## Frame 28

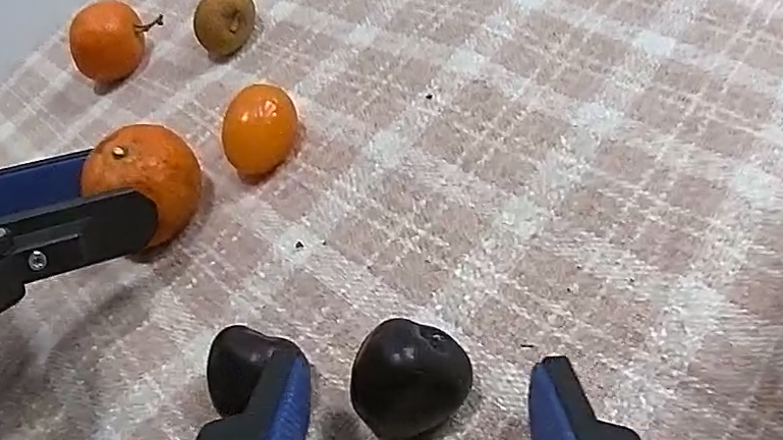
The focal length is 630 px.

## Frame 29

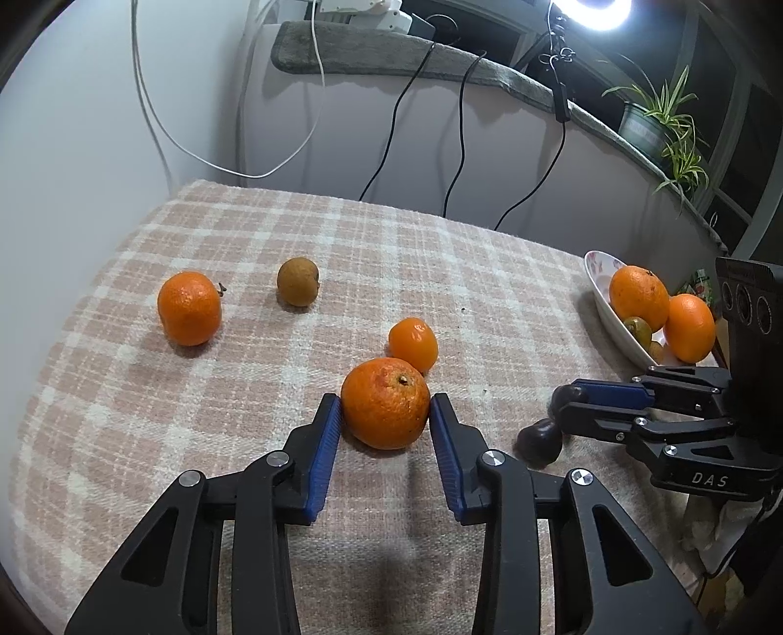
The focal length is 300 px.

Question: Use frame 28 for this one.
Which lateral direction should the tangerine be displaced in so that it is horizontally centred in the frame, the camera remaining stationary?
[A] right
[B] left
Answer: [A]

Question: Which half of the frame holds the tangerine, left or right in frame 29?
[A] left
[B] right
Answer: [B]

